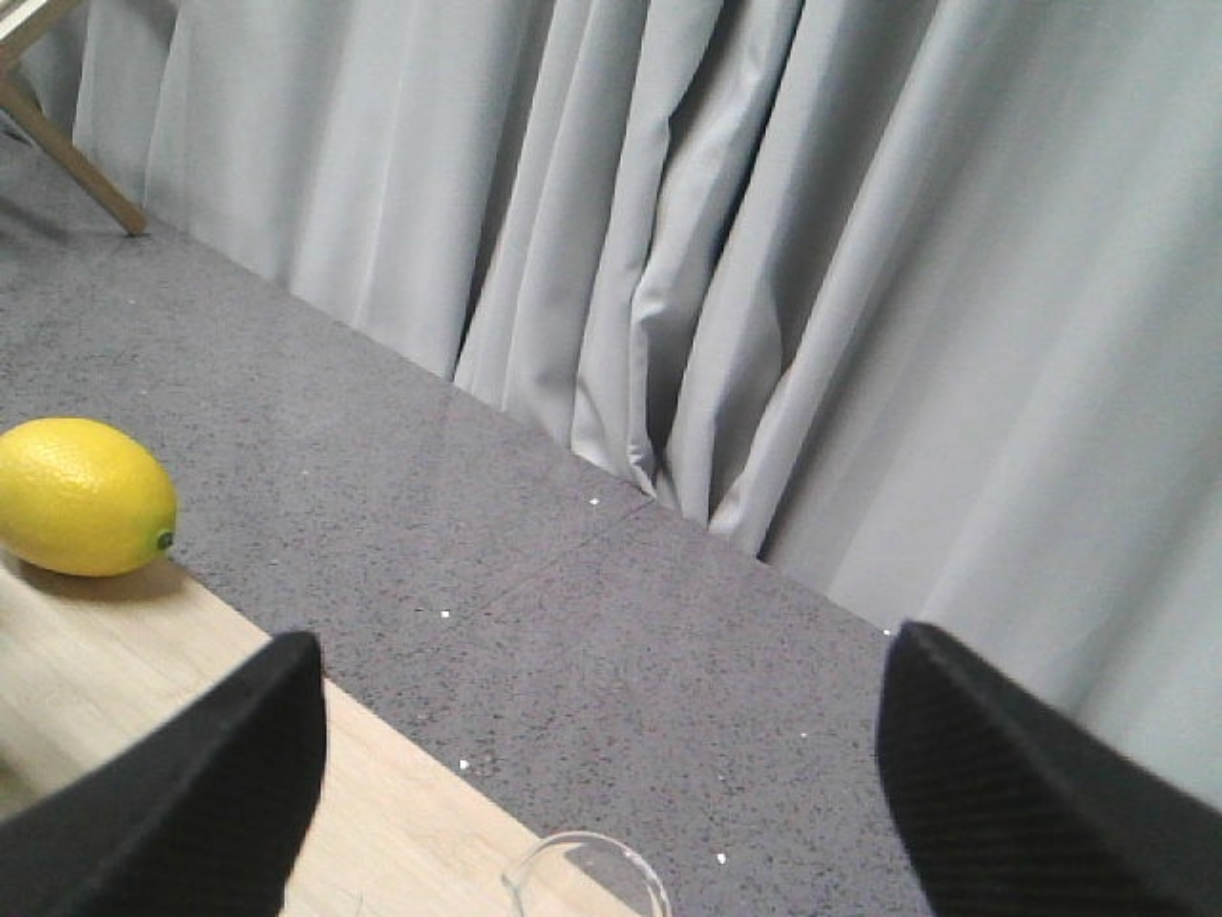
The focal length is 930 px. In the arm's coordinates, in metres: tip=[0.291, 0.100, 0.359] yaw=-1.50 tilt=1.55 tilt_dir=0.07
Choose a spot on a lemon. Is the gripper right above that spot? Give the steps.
Lemon: pixel (86, 495)
Where the gripper would land: below the picture
Error right in the picture ≈ -0.184 m
Error up in the picture ≈ 0.259 m
Picture right, in the arm's axes = (cos(yaw), sin(yaw)) = (cos(-1.50), sin(-1.50)) = (0.071, -0.997)
Picture up, in the arm's axes = (-sin(yaw), cos(yaw)) = (0.997, 0.071)
Move = error right × picture right + error up × picture up = -0.184 × (0.071, -0.997) + 0.259 × (0.997, 0.071) = (0.245, 0.202) m
New position = tip + move = (0.291, 0.100) + (0.245, 0.202) = (0.536, 0.302) m
Length of the move = √(0.245² + 0.202²) = 0.318 m
Lined up (within 0.02 m)? 0.318 ≥ 0.02, so no
